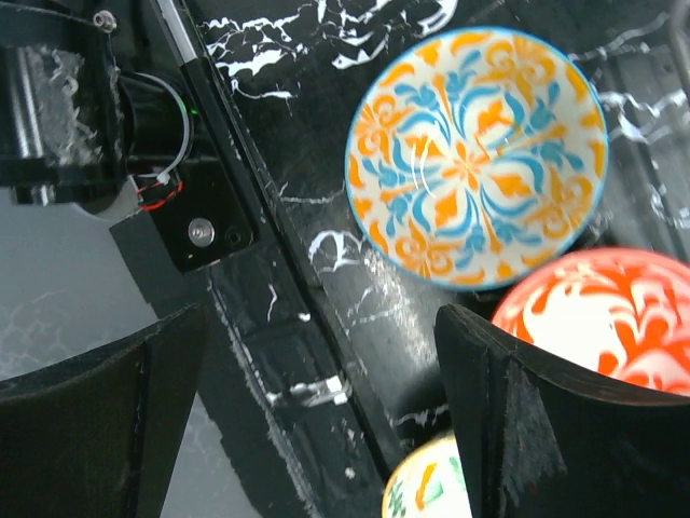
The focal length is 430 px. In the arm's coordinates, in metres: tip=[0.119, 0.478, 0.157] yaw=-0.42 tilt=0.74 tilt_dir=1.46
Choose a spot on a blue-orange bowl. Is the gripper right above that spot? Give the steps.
Blue-orange bowl: at (474, 161)
Where the gripper would land: (382, 252)
Error right in the picture: about 0.054 m
Error up in the picture: about 0.057 m
Picture right, in the arm's axes = (cos(yaw), sin(yaw)) = (cos(-0.42), sin(-0.42)) = (0.913, -0.408)
Picture up, in the arm's axes = (-sin(yaw), cos(yaw)) = (0.408, 0.913)
Move = error right * picture right + error up * picture up = 0.054 * (0.913, -0.408) + 0.057 * (0.408, 0.913) = (0.073, 0.030) m
Goal = tip + move = (0.119, 0.478) + (0.073, 0.030) = (0.192, 0.508) m
Length of the move = sqrt(0.073^2 + 0.030^2) = 0.079 m
Lined up (within 0.02 m)? 0.079 >= 0.02, so no
